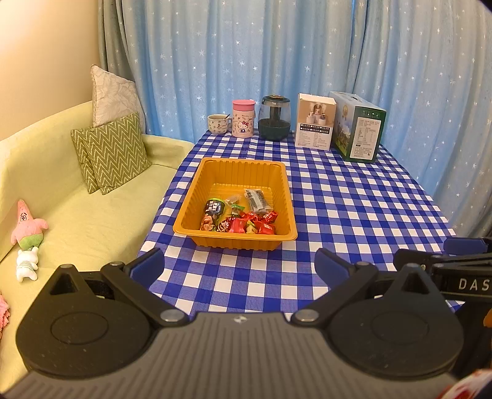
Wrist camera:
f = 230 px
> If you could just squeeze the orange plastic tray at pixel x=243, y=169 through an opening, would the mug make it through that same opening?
Yes
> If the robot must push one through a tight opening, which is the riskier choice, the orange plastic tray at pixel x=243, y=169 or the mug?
The orange plastic tray
